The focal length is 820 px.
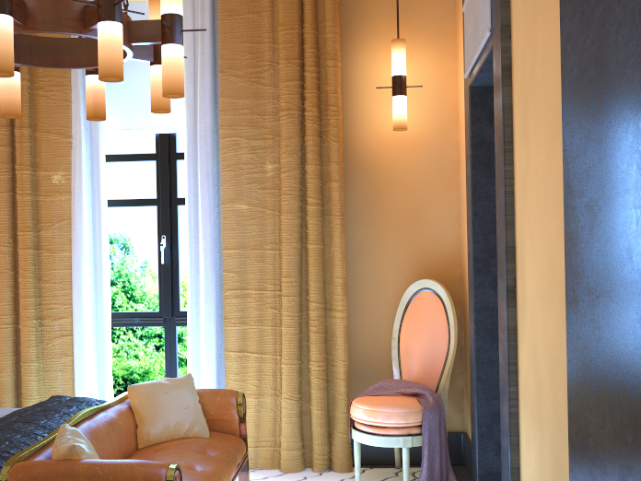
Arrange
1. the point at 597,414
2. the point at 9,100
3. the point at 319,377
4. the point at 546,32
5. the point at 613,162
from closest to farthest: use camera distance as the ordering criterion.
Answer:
the point at 613,162
the point at 597,414
the point at 546,32
the point at 9,100
the point at 319,377

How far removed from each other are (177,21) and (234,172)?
5.96ft

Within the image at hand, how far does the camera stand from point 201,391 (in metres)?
4.25

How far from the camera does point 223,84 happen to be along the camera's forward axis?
16.3 ft

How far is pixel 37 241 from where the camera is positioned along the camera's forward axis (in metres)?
5.06

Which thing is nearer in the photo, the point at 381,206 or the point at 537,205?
the point at 537,205

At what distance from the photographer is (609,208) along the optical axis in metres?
1.11

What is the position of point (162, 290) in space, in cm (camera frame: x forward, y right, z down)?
(538, -104, 33)

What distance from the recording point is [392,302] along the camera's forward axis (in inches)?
199

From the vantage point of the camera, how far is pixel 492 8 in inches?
133

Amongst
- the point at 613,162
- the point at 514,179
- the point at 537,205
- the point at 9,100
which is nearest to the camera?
the point at 613,162

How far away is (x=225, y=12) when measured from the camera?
4.99m

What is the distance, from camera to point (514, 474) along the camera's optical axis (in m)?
3.14

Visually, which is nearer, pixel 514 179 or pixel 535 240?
pixel 535 240

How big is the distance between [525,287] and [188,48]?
2934 mm

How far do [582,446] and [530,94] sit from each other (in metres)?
1.76

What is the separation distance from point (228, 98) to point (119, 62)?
211cm

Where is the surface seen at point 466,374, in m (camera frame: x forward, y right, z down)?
(4.94, 0.88, 0.81)

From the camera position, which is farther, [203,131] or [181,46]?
[203,131]

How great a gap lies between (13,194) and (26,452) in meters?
2.48

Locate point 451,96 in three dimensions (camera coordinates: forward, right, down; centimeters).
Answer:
(504, 81, -89)

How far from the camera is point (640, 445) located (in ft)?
3.26

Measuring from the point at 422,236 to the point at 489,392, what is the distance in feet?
3.89
